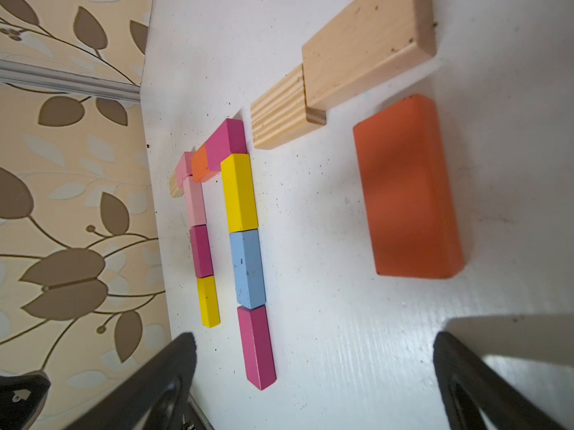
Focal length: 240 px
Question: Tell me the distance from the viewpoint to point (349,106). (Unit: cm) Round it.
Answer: About 12 centimetres from the camera.

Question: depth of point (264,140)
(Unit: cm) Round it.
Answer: Looks like 16 centimetres.

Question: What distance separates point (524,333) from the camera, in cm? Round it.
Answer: The depth is 7 centimetres.

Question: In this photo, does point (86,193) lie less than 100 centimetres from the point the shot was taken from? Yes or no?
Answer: yes

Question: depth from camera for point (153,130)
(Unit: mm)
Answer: About 575 millimetres.

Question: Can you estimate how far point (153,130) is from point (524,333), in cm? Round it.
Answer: The distance is about 66 centimetres.

